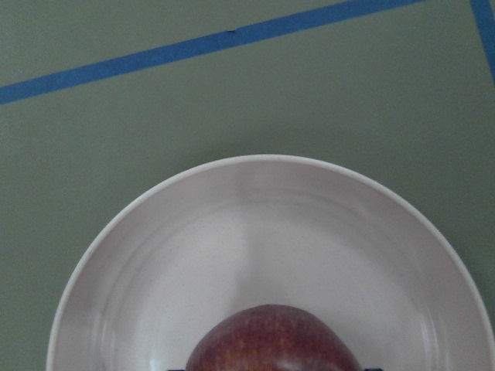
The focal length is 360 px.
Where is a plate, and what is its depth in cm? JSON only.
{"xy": [237, 233], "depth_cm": 19.1}
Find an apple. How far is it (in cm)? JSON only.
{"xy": [265, 338], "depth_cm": 14.2}
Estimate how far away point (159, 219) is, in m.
0.181
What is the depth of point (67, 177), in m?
0.202
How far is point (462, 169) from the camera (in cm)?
19.1
